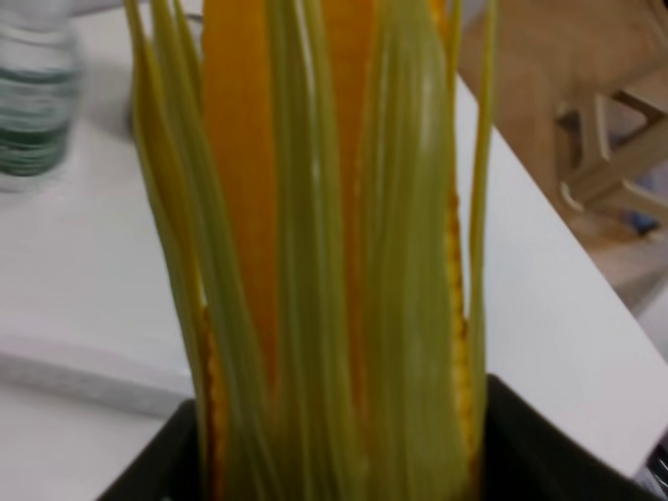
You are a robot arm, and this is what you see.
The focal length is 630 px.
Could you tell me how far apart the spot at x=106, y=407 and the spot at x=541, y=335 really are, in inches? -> 14.9 in
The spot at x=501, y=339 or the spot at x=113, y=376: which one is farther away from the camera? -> the spot at x=501, y=339
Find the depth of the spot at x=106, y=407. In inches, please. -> 14.6 in
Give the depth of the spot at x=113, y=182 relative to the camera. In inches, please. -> 16.9 in
